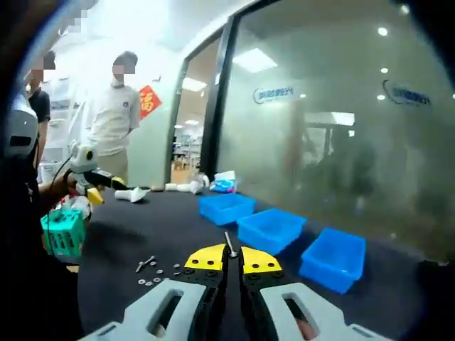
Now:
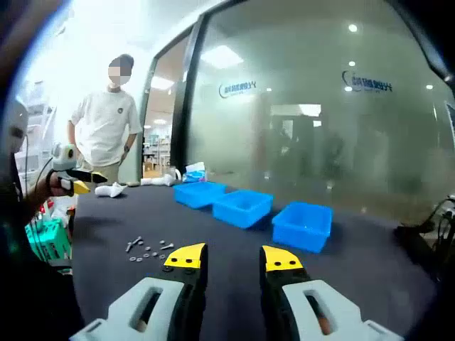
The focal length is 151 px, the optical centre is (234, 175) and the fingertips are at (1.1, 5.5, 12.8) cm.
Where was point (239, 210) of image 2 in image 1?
[267, 237]
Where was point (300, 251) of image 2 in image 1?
[326, 290]
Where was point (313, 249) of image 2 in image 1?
[339, 289]
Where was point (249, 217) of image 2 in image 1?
[278, 245]
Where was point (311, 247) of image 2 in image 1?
[337, 287]
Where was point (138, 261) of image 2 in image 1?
[148, 285]
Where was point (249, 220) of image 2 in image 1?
[277, 247]
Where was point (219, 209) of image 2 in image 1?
[245, 231]
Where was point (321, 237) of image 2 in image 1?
[351, 279]
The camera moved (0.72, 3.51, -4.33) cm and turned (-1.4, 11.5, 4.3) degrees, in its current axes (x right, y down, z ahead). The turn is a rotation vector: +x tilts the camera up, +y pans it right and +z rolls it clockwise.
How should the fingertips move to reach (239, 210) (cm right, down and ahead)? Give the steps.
Match in image 1: (267, 237)
Lens distortion: too large to triangulate
Depth by eye: about 34.1 cm
Right of the camera: about 1.0 cm
Down from the camera: about 8.2 cm
From the fingertips = (right, down, depth) - fingertips = (1.0, 8.2, 34.1) - (1.1, 5.5, 12.8) = (-0.1, 2.7, 21.3) cm
If I closed now, would that point be between the fingertips? no
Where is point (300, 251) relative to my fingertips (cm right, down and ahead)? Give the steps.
Match in image 1: (326, 290)
Lens distortion: too large to triangulate
Depth by eye: about 24.8 cm
Right of the camera: about 12.8 cm
Down from the camera: about 14.9 cm
From the fingertips = (right, down, depth) - fingertips = (12.8, 14.9, 24.8) - (1.1, 5.5, 12.8) = (11.7, 9.4, 12.0) cm
If I closed now, would that point be between the fingertips? no
